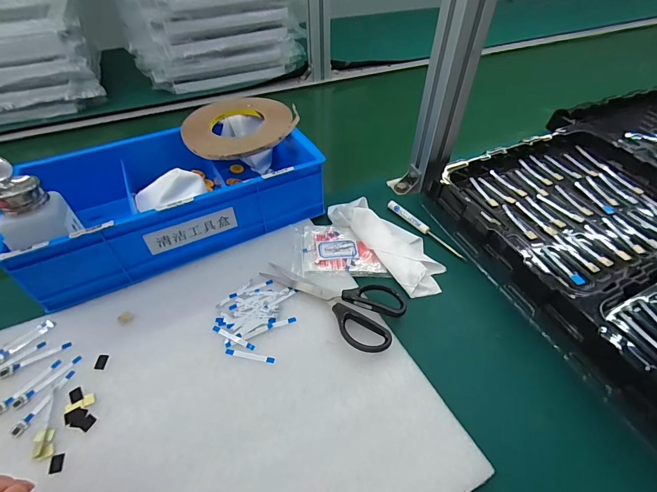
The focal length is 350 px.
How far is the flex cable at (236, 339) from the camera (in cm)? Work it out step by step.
Edges: (212, 327), (254, 350)
Physical size across the line of sight ~ 4.8 cm
Size in the image = sqrt((254 - 212)**2 + (350 - 327)**2) = 48 px
Distance from the camera = focal length * physical size / size in the image = 350 * 4.8 / 48 = 35.0 cm
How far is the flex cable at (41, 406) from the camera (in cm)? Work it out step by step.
Edges: (73, 369), (12, 436)
Physical size across the line of sight ~ 8.1 cm
Size in the image = sqrt((73 - 12)**2 + (436 - 369)**2) = 91 px
Distance from the camera = focal length * physical size / size in the image = 350 * 8.1 / 91 = 31.2 cm
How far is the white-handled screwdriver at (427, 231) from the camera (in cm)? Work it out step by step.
Edges: (388, 202), (465, 260)
Physical size across the line of sight ~ 12.7 cm
Size in the image = sqrt((465 - 388)**2 + (260 - 202)**2) = 96 px
Distance from the camera = focal length * physical size / size in the image = 350 * 12.7 / 96 = 46.3 cm
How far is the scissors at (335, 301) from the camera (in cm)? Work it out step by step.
Edges: (259, 274), (390, 332)
Physical size across the line of sight ~ 15.5 cm
Size in the image = sqrt((390 - 259)**2 + (332 - 274)**2) = 143 px
Distance from the camera = focal length * physical size / size in the image = 350 * 15.5 / 143 = 37.9 cm
